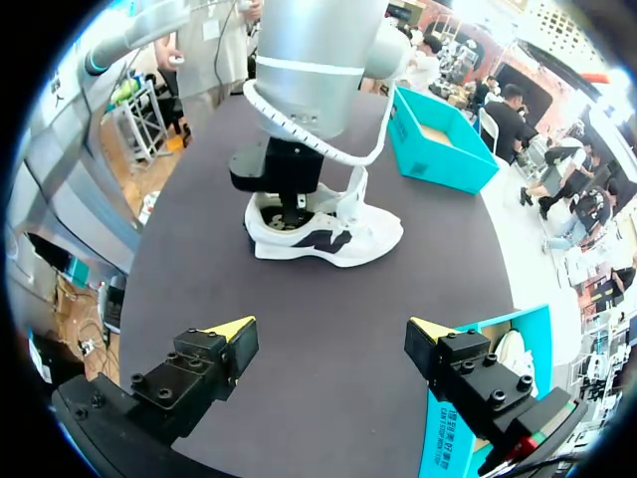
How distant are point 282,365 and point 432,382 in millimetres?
292

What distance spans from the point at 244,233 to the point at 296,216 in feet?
0.609

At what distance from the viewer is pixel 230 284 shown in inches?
13.43

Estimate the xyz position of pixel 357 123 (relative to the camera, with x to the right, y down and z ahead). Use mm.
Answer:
(84, -411, 625)

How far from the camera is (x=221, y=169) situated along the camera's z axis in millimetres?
452

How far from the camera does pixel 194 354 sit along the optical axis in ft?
0.203

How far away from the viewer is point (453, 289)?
407mm

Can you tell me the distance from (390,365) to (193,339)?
1.143 feet

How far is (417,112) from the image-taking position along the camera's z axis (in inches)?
25.94

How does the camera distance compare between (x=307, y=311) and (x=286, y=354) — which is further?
(x=307, y=311)

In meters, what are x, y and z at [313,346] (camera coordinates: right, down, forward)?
(-0.033, 0.168, 0.320)

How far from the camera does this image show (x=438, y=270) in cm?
42.2

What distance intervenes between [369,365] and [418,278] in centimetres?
20.2

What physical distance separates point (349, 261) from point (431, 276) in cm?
18.8

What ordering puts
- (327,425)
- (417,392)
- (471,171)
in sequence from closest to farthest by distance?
1. (327,425)
2. (417,392)
3. (471,171)

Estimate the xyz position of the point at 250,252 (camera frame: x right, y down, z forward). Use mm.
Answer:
(-156, 14, 375)

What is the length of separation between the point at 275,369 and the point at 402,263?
1.038 ft

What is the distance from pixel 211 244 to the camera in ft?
1.202

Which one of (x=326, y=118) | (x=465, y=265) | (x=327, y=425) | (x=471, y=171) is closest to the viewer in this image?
(x=326, y=118)

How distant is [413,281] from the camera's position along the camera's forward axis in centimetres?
40.1

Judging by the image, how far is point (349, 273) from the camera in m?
0.389

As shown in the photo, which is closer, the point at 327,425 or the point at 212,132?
the point at 327,425
